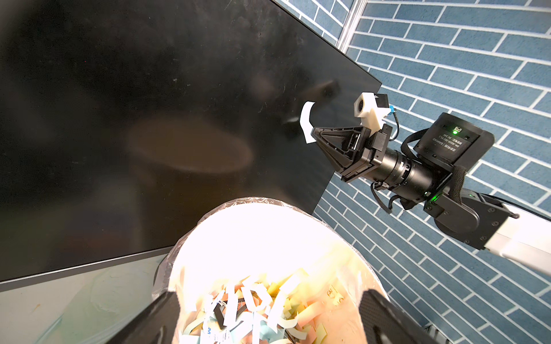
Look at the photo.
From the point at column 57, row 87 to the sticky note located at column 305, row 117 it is 303 millimeters.
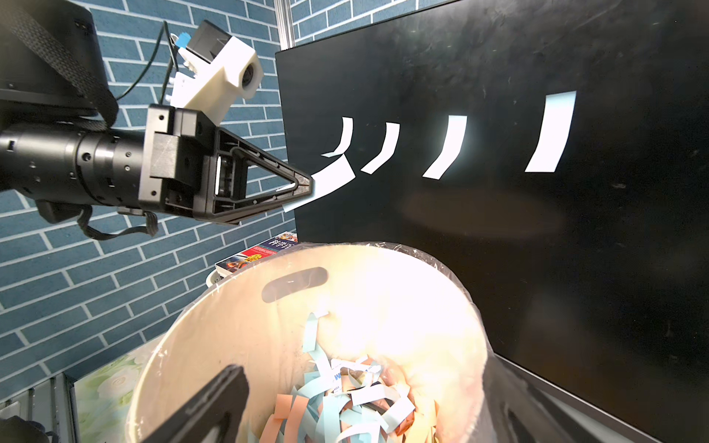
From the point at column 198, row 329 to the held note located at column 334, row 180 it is 188 millimeters.
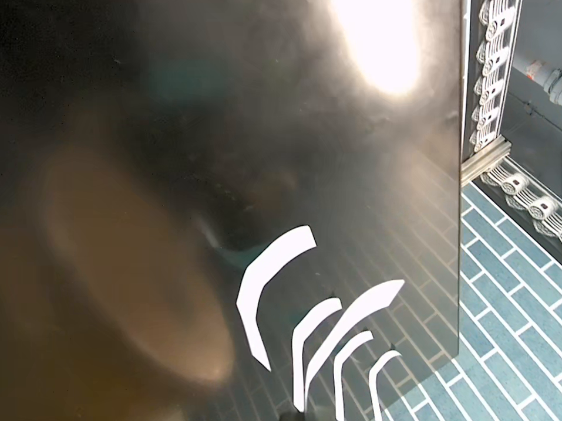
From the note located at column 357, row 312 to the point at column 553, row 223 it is 707 millimeters.
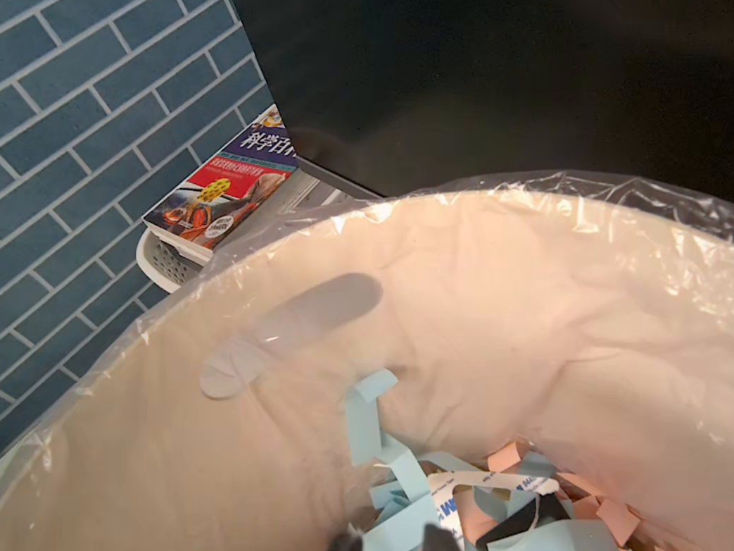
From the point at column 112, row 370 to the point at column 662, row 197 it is 200 millimeters.
